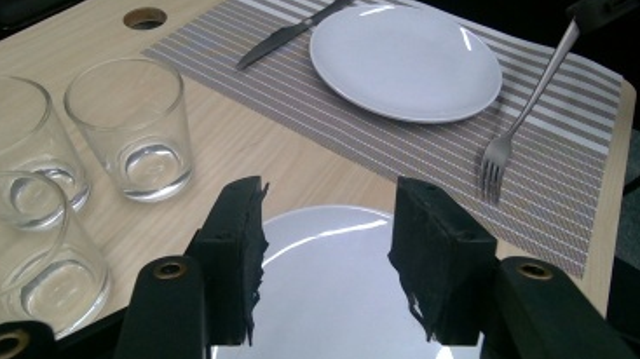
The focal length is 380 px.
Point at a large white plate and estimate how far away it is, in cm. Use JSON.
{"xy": [401, 61], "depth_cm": 41.2}
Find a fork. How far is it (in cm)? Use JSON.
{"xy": [497, 154], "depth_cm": 34.6}
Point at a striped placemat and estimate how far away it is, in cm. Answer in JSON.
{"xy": [541, 218], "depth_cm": 30.8}
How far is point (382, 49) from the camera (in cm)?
42.2
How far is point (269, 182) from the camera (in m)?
0.31
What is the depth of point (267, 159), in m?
0.33
